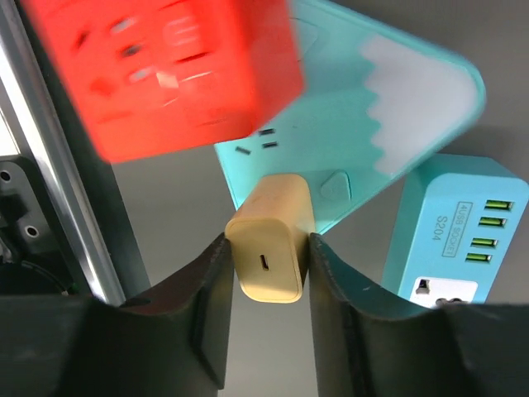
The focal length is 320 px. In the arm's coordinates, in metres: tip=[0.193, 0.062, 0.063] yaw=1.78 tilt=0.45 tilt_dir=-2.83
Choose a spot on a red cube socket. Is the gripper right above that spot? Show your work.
Red cube socket: pixel (164, 76)
Going straight down, the gripper lands at: (270, 240)
Error right in the image ≈ -0.028 m
Error up in the image ≈ 0.073 m
Image right, in the arm's axes = (cos(yaw), sin(yaw)) = (cos(1.78), sin(1.78)) = (-0.208, 0.978)
Image up, in the arm's axes = (-sin(yaw), cos(yaw)) = (-0.978, -0.208)
Move = error right × image right + error up × image up = -0.028 × (-0.208, 0.978) + 0.073 × (-0.978, -0.208) = (-0.066, -0.043) m
New position = tip + move = (0.193, 0.062) + (-0.066, -0.043) = (0.127, 0.019) m
Length of the move = √((-0.066)² + (-0.043)²) = 0.079 m
Lined up (within 0.02 m)? 0.079 ≥ 0.02, so no
